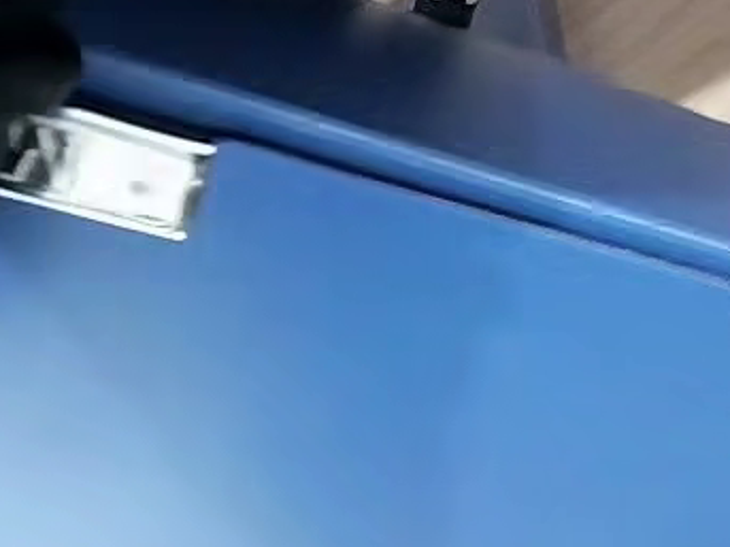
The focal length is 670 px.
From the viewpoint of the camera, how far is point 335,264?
101 millimetres

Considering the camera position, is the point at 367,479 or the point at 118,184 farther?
the point at 367,479

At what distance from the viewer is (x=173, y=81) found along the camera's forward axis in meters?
0.075

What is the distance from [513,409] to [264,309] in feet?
0.196

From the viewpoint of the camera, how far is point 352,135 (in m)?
0.092

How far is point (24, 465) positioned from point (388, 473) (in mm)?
73

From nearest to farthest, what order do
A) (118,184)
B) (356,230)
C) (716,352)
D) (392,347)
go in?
1. (118,184)
2. (356,230)
3. (392,347)
4. (716,352)

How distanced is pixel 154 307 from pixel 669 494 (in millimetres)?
131

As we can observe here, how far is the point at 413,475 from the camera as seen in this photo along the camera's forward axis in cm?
15.1

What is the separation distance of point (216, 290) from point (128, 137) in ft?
0.096

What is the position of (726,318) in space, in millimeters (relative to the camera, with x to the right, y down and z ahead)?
(61, 7, 134)

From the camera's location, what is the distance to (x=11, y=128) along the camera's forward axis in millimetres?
61

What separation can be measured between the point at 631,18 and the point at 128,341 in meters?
0.470

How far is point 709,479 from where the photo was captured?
17.2cm

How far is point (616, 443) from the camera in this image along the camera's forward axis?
0.153 m

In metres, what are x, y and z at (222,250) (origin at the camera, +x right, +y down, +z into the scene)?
(-0.019, -0.003, 0.091)

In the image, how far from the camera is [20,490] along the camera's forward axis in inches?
4.81

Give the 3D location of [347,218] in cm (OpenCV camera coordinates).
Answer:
(-0.2, -0.8, 9.6)

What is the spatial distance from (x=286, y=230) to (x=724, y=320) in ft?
0.276

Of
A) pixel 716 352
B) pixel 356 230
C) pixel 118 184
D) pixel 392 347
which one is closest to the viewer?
pixel 118 184

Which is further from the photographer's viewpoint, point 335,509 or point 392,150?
point 335,509

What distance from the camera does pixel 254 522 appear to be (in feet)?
0.499

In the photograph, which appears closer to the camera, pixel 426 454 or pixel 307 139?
pixel 307 139
